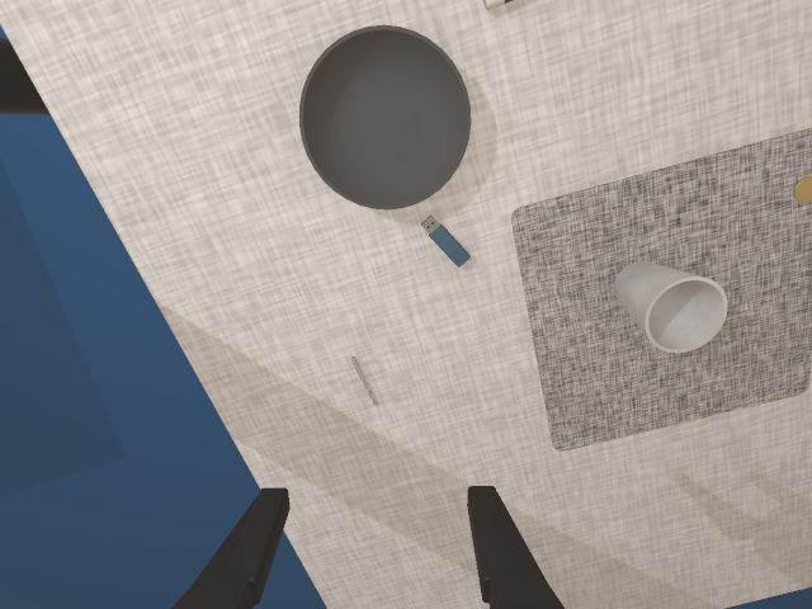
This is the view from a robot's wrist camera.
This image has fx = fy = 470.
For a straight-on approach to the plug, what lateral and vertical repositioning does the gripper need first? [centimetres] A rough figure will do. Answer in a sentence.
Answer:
The sideways and vertical offset from the gripper's axis to the plug is 4 cm to the right and 1 cm up.
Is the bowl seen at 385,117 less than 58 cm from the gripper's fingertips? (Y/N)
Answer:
Y.
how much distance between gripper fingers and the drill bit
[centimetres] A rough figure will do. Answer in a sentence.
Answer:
The drill bit is located 33 cm from the end effector's fingertips.
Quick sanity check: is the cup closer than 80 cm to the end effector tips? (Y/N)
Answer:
Y.
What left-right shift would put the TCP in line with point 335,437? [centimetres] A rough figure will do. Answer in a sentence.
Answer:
Lining my fingers up with point 335,437 takes a sideways move of 7 cm to the left.
